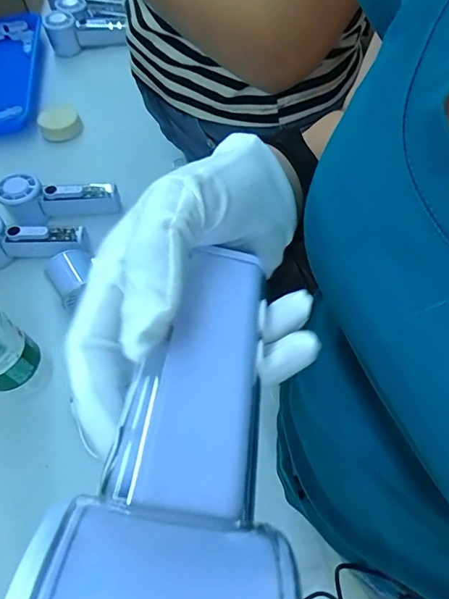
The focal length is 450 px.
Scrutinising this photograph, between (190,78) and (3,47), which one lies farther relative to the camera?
(3,47)

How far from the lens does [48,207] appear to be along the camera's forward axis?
65.3 centimetres

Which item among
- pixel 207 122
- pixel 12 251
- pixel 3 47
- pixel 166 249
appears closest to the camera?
pixel 166 249

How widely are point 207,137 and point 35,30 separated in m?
0.649

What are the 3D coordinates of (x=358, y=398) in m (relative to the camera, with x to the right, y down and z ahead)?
(0.070, 0.051, 0.225)

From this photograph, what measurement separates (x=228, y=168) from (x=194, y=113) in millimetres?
325

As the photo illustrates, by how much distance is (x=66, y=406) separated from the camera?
0.528 m

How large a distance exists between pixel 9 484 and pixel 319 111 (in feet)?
1.581

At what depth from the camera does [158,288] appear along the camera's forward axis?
139mm

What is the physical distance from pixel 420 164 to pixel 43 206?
0.607 m

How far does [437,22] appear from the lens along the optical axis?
146 millimetres

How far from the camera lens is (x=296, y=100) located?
0.415 meters

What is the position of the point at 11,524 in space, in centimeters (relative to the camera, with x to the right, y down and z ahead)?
(-19.9, 21.4, 45.8)

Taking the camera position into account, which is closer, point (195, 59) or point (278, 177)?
point (278, 177)

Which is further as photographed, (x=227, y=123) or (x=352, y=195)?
(x=227, y=123)

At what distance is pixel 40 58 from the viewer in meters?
0.867

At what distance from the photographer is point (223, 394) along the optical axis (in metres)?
0.140

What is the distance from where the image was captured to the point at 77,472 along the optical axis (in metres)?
0.503

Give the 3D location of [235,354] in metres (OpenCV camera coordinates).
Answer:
(0.004, 0.018, 0.150)

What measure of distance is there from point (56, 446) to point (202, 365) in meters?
0.425

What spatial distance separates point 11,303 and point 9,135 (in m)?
0.359

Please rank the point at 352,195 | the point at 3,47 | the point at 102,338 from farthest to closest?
the point at 3,47
the point at 352,195
the point at 102,338

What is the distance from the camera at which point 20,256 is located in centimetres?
62.3
